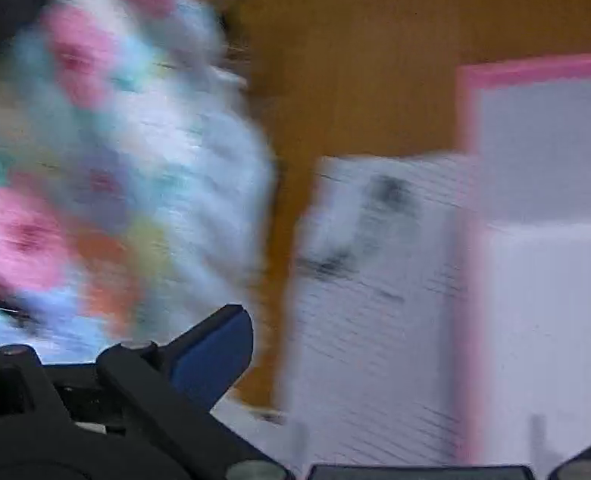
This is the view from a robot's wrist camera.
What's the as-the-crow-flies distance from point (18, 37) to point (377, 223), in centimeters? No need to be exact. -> 59 centimeters.
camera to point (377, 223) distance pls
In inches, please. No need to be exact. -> 13 inches.
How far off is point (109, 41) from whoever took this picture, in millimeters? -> 850 millimeters.
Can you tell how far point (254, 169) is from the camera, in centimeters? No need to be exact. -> 108 centimeters.
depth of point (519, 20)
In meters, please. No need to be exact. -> 1.33 meters.
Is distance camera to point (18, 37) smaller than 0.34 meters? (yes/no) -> No.
